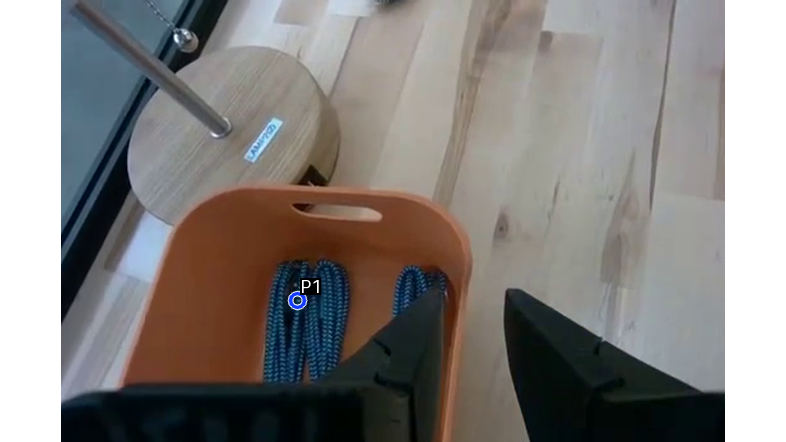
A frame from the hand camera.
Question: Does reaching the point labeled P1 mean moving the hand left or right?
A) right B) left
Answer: B

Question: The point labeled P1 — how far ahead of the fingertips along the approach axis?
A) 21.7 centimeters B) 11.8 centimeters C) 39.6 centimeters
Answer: B

